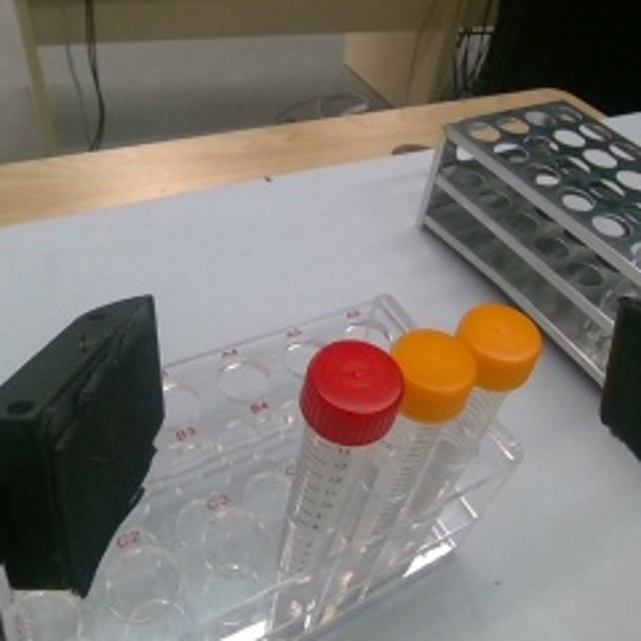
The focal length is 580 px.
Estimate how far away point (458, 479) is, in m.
0.179
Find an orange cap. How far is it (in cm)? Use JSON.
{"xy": [498, 329], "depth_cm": 14.3}
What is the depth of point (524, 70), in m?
1.369
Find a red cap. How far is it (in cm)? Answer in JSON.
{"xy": [353, 380], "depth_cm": 12.0}
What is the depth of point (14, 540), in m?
0.067
